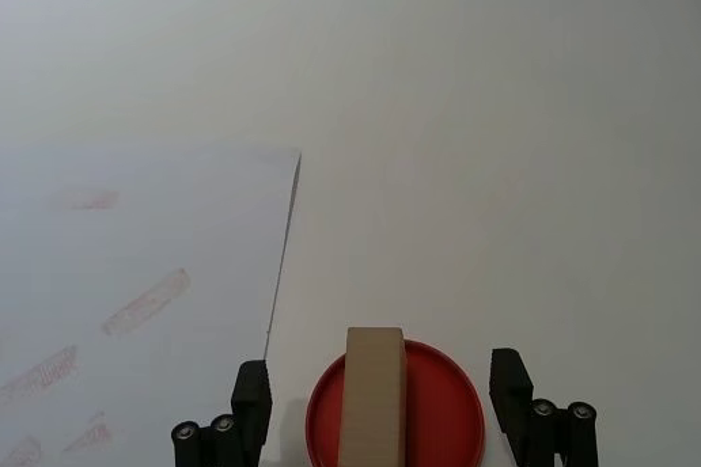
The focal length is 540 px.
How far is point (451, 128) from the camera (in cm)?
29.4
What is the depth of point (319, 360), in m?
0.224
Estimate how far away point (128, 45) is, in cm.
35.0
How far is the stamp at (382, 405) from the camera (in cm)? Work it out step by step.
Physical size ~ 2.0 cm
Edge pixels: (343, 405), (405, 405)
Size in pixels = 405 - 343 = 62 px
Depth = focal length * physical size / size in pixels = 540 * 2.0 / 62 = 17.4 cm
